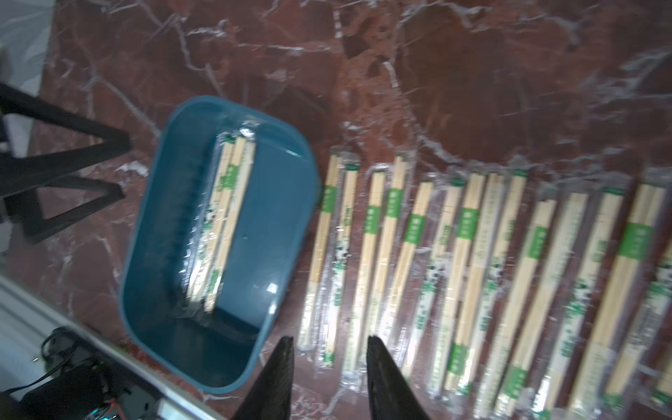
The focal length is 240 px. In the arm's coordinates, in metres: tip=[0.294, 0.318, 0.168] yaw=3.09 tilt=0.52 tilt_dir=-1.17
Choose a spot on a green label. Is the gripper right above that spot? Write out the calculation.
Green label: at (414, 231)
Spot straight below the gripper: (366, 264)
Gap right in the picture: about 0.046 m
Gap up in the picture: about 0.032 m
Picture right, in the arm's axes = (cos(yaw), sin(yaw)) = (cos(3.09), sin(3.09)) = (-0.999, 0.052)
Picture up, in the arm's axes = (-sin(yaw), cos(yaw)) = (-0.052, -0.999)
Move = gap right * picture right + gap up * picture up = 0.046 * (-0.999, 0.052) + 0.032 * (-0.052, -0.999) = (-0.048, -0.030) m
Goal = tip + move = (0.294, 0.318) + (-0.048, -0.030) = (0.246, 0.288) m
Length of the move = sqrt((-0.048)^2 + (-0.030)^2) = 0.057 m
Lined up (within 0.02 m)? 0.057 >= 0.02, so no
